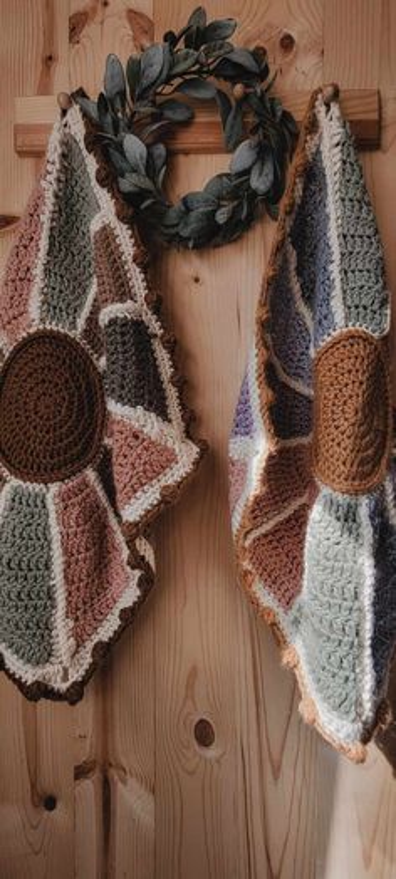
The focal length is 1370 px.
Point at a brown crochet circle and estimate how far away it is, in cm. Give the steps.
Position in the image: (351, 411)
Opposite edges: (349, 492), (353, 329)
Apparent size = sqrt((353 - 349)**2 + (492 - 329)**2) = 163 px
True size ~ 18.7 cm
Depth = focal length * true size / apparent size = 1370 * 18.7 / 163 = 157.2 cm
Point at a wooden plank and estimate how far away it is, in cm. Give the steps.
Position in the image: (202, 126)
Opposite edges: (14, 130), (376, 116)
Apparent size = sqrt((376 - 14)**2 + (130 - 116)**2) = 362 px
True size ~ 45.8 cm
Depth = focal length * true size / apparent size = 1370 * 45.8 / 362 = 173.3 cm
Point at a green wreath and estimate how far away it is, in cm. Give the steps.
Position in the image: (158, 109)
Opposite edges: (168, 31), (224, 244)
Apparent size = sqrt((224 - 168)**2 + (244 - 31)**2) = 220 px
True size ~ 27.3 cm
Depth = focal length * true size / apparent size = 1370 * 27.3 / 220 = 170.0 cm
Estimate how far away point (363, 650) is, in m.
1.575
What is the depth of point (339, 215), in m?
1.611
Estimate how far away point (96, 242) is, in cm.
169.3
